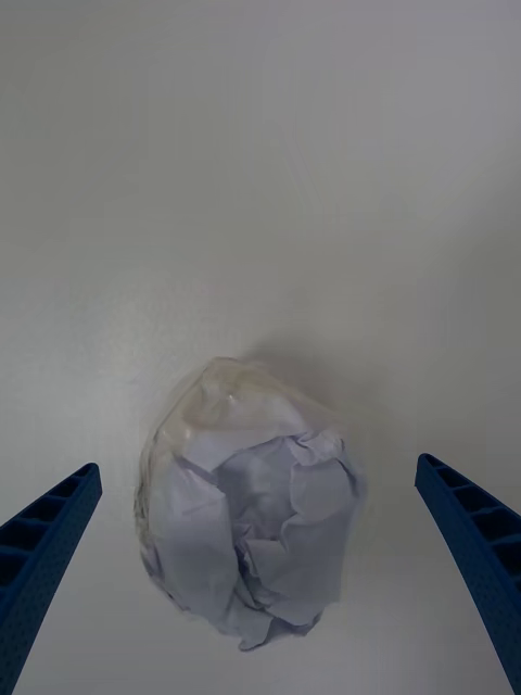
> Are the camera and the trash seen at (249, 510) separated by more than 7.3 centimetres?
yes
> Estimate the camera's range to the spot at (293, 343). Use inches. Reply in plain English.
The spot at (293, 343) is at a depth of 7 inches.
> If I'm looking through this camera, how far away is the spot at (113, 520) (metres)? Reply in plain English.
The distance between the lens and the spot at (113, 520) is 0.18 metres.
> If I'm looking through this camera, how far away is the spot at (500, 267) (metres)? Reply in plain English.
In this image, the depth of the spot at (500, 267) is roughly 0.17 metres.
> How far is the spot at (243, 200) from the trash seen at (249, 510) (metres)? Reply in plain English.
The actual distance between the spot at (243, 200) and the trash seen at (249, 510) is close to 0.12 metres.
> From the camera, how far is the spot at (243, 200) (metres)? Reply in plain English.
Along the camera's viewing axis, the spot at (243, 200) is 0.17 metres out.
